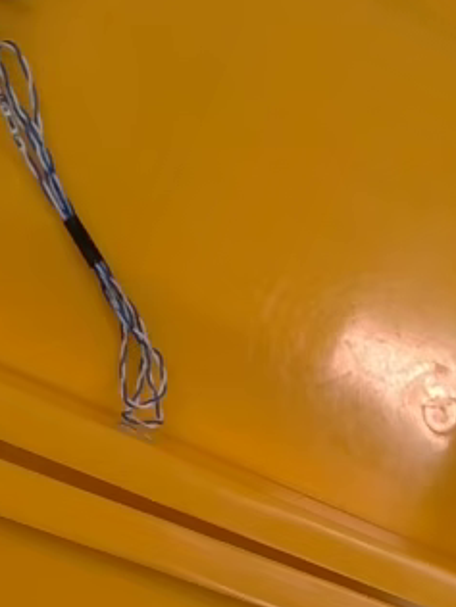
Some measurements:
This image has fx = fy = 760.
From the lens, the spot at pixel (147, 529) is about 218 mm away.
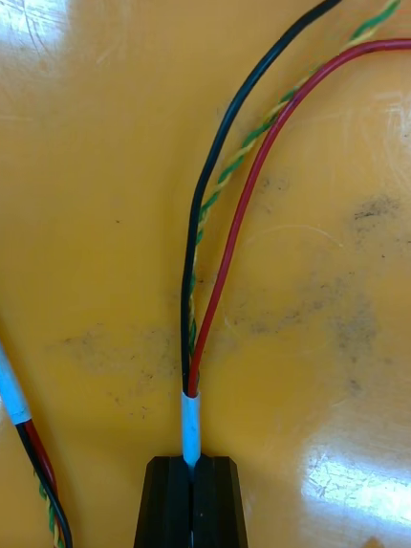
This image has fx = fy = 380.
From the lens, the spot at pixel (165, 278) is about 87 mm away.
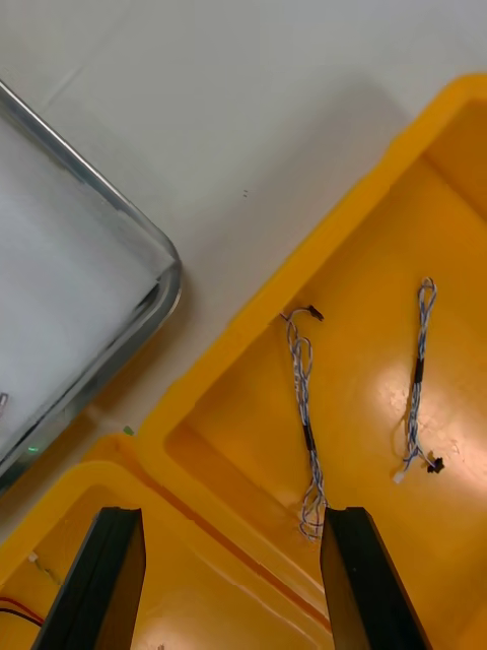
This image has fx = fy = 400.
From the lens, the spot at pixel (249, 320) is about 227 mm away.
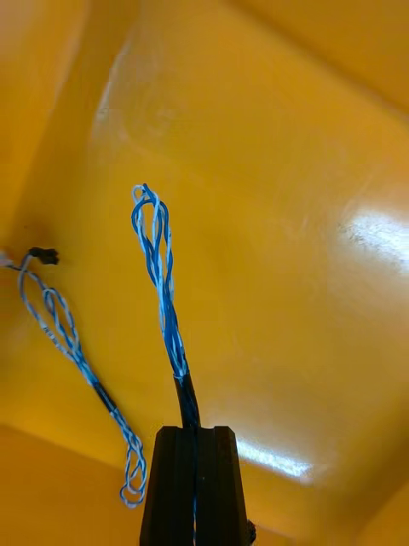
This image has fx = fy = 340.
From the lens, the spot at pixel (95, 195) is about 172 mm away.
